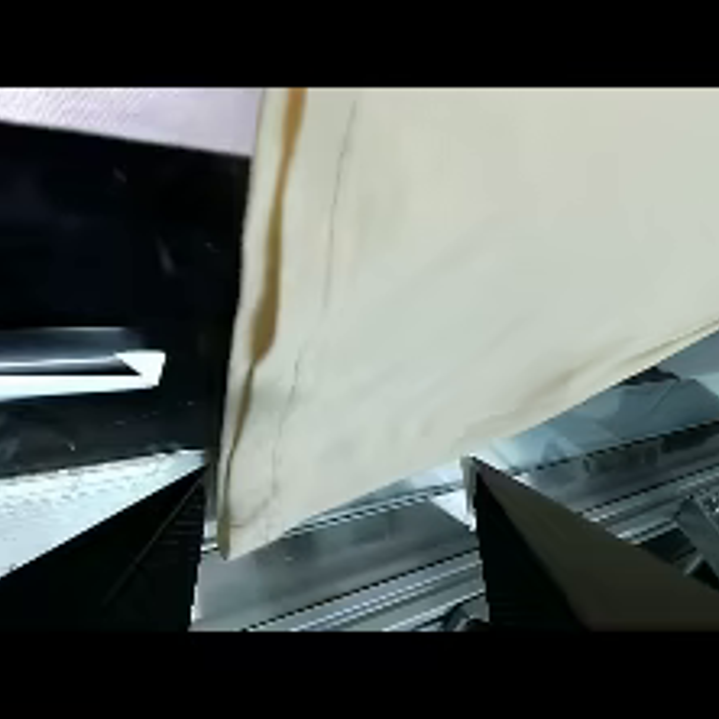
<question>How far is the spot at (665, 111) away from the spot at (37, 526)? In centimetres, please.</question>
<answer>21.5 cm</answer>
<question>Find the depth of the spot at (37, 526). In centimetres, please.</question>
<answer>18.1 cm</answer>
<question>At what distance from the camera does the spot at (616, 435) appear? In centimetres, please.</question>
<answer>36.5 cm</answer>
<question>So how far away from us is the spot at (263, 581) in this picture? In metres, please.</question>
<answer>0.262 m</answer>
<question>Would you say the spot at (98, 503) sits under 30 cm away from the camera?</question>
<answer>yes</answer>
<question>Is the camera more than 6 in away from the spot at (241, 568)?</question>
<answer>yes</answer>
